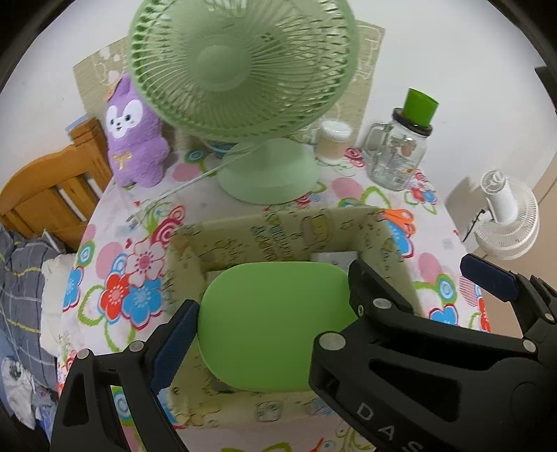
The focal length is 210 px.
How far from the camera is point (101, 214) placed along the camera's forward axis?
0.296m

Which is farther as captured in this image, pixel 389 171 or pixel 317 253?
pixel 389 171

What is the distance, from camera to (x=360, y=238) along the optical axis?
0.705 feet

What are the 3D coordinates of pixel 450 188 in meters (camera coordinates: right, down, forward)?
(0.581, -0.186, 0.547)

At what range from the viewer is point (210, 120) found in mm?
171

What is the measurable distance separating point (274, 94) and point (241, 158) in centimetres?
19.5

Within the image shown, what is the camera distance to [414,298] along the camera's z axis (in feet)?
0.474

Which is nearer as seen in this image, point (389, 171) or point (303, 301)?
point (303, 301)

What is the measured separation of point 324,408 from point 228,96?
238 mm

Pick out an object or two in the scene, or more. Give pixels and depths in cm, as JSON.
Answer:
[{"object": "fuzzy purple plush toy", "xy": [136, 146], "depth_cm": 26.8}, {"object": "green case", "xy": [274, 323], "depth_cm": 10.2}]

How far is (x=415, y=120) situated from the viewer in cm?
23.5

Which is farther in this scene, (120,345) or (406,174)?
(406,174)

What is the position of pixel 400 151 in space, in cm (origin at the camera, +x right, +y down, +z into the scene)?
(19.1, -14.7, 28.2)

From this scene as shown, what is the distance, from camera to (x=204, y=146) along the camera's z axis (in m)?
0.392

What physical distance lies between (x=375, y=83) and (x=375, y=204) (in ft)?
0.811

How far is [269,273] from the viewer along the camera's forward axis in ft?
0.375

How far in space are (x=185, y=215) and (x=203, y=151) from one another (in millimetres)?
172

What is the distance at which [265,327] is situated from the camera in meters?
0.101
